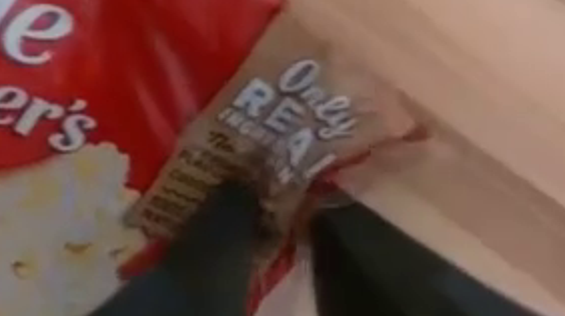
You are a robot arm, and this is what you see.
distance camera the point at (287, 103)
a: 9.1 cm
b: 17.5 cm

a: 9.1 cm

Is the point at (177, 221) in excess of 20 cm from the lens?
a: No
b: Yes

a: No

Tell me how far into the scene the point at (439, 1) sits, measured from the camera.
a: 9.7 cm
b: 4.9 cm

a: 9.7 cm

